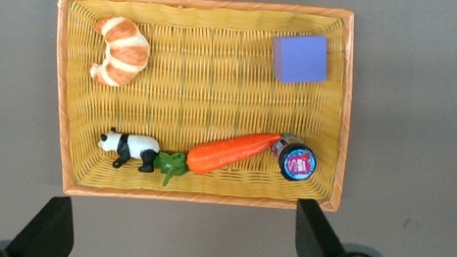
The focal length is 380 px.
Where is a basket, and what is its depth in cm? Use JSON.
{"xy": [208, 87], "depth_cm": 57.5}
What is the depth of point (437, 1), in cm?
56.4
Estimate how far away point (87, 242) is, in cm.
61.5
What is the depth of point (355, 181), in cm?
60.2
